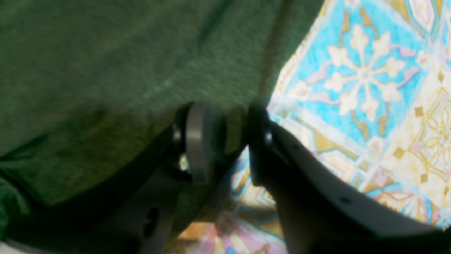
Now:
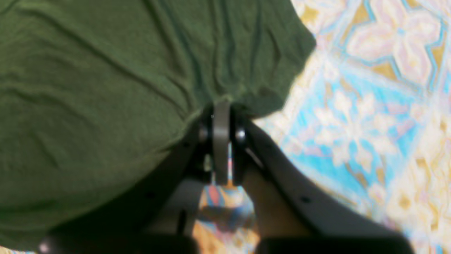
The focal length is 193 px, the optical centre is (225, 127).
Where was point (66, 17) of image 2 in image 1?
out of view
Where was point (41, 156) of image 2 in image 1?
out of view
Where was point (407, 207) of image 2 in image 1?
[401, 158]
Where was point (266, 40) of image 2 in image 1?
out of view
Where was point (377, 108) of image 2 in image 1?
[391, 50]
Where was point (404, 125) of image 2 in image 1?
[410, 71]
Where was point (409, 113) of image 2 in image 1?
[416, 58]
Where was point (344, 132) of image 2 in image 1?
[355, 75]
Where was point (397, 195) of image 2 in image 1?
[394, 145]
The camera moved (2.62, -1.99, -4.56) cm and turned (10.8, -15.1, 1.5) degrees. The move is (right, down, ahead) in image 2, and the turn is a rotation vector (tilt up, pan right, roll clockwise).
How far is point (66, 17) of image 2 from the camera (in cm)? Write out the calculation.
In image 1: out of view, so can't triangulate
Depth ~ 21.8 cm
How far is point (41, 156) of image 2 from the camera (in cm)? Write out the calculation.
In image 1: out of view, so can't triangulate
Depth ~ 20.6 cm
